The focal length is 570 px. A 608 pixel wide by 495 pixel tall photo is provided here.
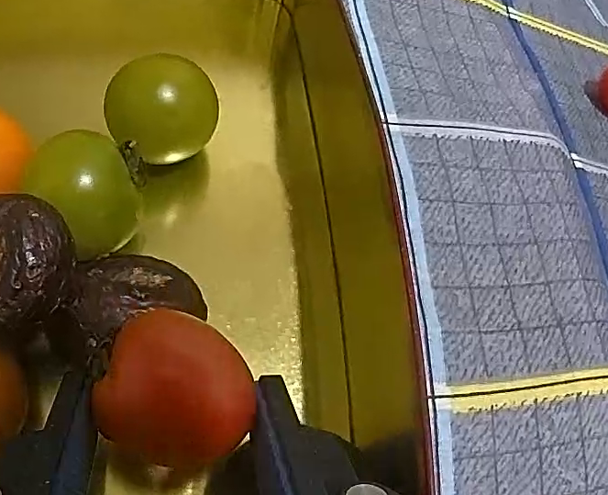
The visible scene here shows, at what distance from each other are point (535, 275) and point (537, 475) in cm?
7.3

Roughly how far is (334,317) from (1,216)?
0.331 ft

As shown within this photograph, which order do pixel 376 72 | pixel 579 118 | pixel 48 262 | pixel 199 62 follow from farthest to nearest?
pixel 579 118 → pixel 376 72 → pixel 199 62 → pixel 48 262

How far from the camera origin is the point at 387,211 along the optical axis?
5.48 inches

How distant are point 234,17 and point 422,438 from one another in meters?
0.191

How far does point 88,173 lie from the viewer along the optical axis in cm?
13.6

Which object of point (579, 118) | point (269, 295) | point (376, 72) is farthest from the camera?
point (579, 118)

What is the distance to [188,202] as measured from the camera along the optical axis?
17.9 centimetres

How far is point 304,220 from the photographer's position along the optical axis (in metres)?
0.187

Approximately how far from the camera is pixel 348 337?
0.536ft

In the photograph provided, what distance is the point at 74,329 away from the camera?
4.82 inches

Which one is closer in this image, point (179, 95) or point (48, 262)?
point (48, 262)

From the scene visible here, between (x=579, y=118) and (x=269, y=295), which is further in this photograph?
(x=579, y=118)

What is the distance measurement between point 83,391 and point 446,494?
4.42 inches

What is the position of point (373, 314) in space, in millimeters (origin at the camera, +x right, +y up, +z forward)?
(18, -17, 145)

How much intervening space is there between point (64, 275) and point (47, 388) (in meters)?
0.038

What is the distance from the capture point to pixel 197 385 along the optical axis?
9.7 cm

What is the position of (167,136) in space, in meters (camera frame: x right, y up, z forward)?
(-0.040, 0.033, 0.163)

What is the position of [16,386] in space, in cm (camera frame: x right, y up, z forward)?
(-6.6, -3.4, 11.7)

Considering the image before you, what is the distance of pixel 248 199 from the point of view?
0.185 m

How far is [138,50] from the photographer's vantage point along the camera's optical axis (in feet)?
0.681

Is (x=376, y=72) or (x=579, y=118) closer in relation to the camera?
(x=376, y=72)

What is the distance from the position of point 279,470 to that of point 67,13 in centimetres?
20.7
